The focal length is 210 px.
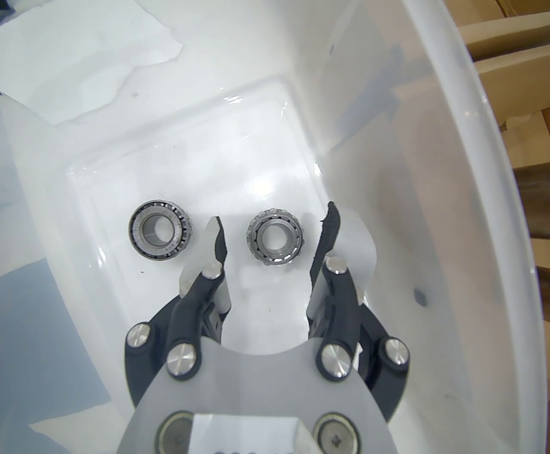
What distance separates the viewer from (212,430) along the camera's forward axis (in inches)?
1.64

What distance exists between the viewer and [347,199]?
0.429 ft

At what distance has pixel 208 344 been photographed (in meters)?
0.062

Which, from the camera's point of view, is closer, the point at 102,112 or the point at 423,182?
the point at 423,182

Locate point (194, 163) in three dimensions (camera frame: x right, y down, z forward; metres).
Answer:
(-0.052, -0.038, 0.143)

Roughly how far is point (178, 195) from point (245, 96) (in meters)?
0.084

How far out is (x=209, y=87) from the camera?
0.141 m

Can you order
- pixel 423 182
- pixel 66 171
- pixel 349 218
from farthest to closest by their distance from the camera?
pixel 66 171 > pixel 349 218 > pixel 423 182

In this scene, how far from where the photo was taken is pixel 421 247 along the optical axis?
84 millimetres

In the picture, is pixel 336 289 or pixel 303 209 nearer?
pixel 336 289

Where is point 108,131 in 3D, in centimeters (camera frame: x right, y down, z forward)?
(-11.3, -6.0, 14.0)

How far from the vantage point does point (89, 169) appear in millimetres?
140

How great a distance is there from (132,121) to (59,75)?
0.234 ft

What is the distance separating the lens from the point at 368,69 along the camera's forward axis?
0.073m

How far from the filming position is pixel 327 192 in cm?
14.4

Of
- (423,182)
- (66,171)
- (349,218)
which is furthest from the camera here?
(66,171)

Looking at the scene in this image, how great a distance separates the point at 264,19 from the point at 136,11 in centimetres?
9.6

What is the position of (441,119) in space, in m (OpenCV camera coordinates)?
(0.050, -0.028, 0.055)

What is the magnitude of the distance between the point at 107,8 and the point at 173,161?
0.132 meters

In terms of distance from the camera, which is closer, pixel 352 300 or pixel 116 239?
pixel 352 300

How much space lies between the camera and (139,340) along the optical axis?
6.7 centimetres

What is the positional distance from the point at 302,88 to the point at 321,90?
0.093 feet

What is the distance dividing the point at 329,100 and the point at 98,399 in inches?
10.44
